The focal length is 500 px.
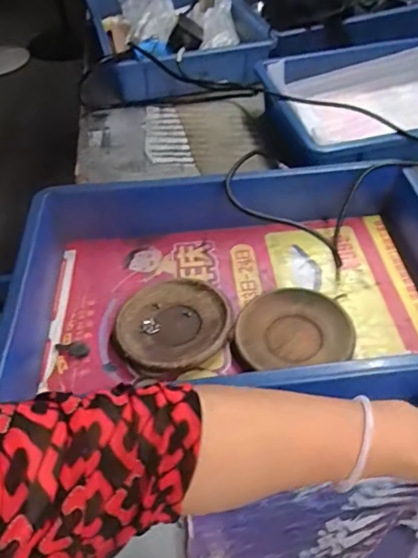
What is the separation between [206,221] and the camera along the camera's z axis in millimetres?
608

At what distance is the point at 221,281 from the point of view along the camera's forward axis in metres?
0.56

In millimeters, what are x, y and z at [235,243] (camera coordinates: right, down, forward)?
(32, -43, 601)

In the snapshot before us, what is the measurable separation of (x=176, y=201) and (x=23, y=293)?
0.20m

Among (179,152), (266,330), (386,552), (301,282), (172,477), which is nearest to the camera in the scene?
(172,477)

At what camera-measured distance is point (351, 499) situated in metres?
0.40

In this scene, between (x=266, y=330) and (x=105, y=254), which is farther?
(x=105, y=254)

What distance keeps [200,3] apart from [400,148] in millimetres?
676

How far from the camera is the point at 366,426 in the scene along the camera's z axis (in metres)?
0.33

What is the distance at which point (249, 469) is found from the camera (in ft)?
1.00

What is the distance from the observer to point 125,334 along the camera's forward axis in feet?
1.64

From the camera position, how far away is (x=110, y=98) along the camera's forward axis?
838 mm

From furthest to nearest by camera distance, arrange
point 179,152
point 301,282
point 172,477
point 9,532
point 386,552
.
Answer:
point 179,152 > point 301,282 > point 386,552 > point 172,477 > point 9,532

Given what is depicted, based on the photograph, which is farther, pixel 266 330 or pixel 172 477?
pixel 266 330

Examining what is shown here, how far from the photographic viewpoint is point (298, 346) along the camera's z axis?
486mm

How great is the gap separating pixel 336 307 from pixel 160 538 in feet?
0.86

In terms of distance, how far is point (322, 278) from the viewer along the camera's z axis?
55.0 cm

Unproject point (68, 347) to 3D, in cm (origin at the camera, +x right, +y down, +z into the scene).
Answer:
(-13.7, 6.8, 50.7)

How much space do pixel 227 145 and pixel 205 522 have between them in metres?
0.53

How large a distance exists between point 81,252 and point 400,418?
40.1cm

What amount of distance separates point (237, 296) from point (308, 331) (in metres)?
0.09

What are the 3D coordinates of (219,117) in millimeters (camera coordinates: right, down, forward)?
(17, -264, 819)

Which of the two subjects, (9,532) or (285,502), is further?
(285,502)
